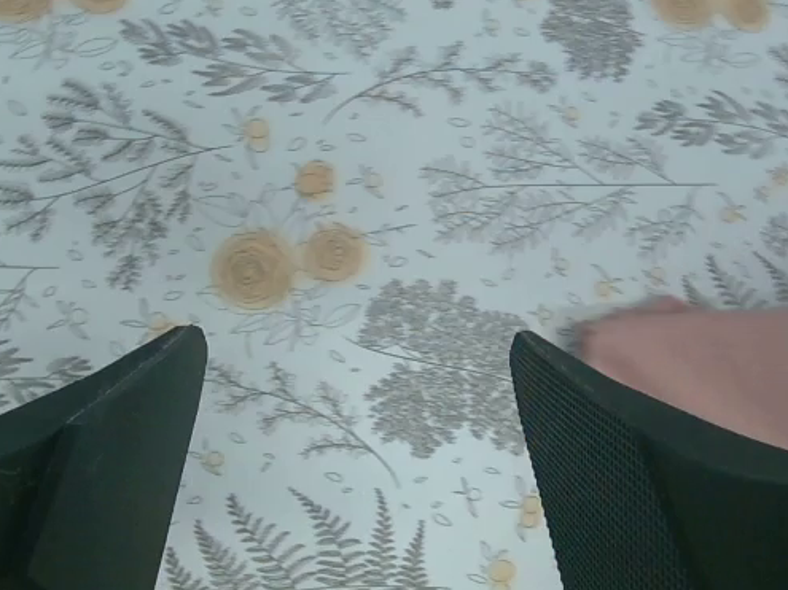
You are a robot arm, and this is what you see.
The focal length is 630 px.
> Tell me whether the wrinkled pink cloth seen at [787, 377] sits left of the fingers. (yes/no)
no
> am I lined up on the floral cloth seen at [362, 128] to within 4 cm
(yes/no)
no
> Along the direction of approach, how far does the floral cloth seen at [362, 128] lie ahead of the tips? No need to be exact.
18 cm
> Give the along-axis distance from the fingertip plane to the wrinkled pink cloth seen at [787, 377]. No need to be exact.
8 cm
